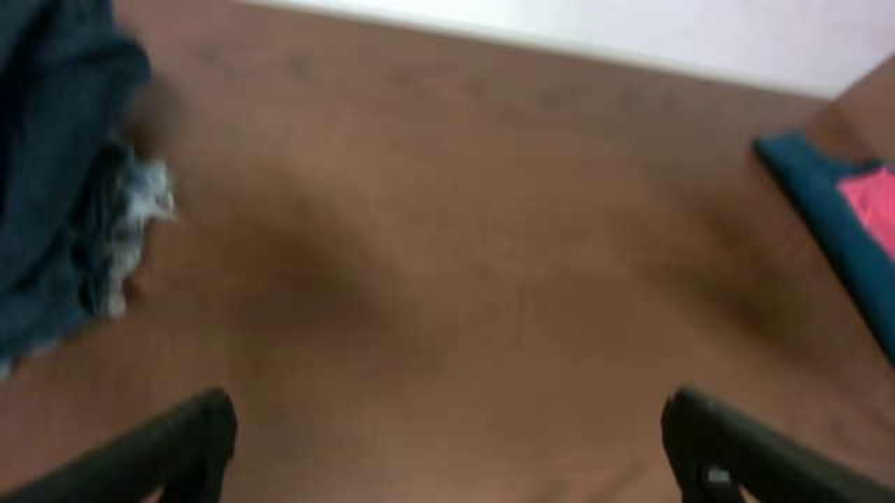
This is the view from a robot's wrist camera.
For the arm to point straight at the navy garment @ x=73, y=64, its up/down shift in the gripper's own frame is 2.2 in up.
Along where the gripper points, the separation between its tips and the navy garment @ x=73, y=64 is 8.6 in.
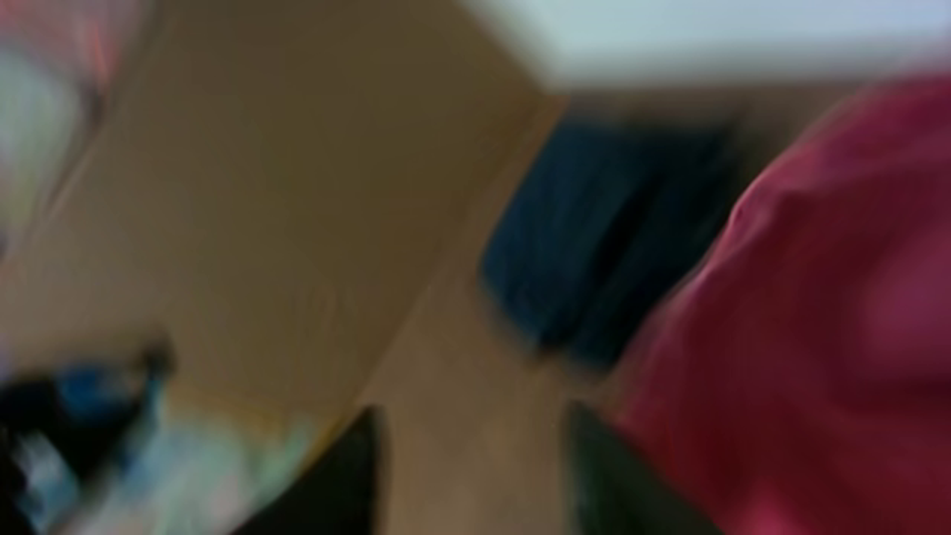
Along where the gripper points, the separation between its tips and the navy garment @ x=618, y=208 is 13.3 in.
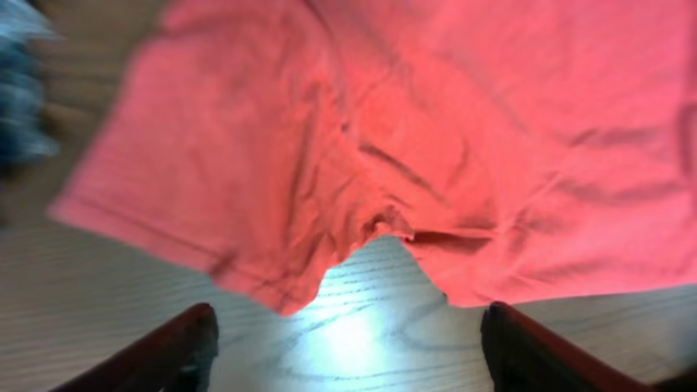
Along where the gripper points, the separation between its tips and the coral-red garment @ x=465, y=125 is 7.8 in.
